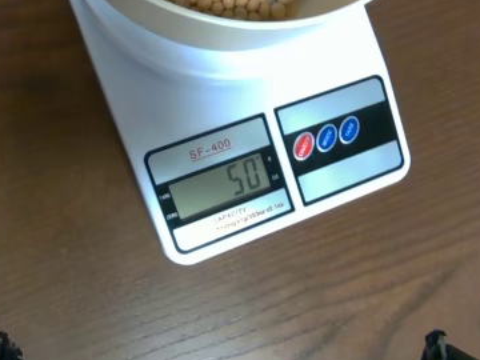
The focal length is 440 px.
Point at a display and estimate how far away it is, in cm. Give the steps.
Pixel: (234, 180)
Opposite edges: (175, 202), (264, 170)
Span in pixels = √((264 - 175)² + (202 - 170)²) = 95 px
Actual span ≈ 5.0 cm
Depth = focal length · actual span / span in pixels = 440 · 5.0 / 95 = 23.2 cm
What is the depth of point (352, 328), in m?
0.255
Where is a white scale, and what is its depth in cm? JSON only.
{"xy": [263, 128], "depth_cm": 22.8}
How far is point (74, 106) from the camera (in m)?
0.230
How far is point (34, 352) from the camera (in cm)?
22.1
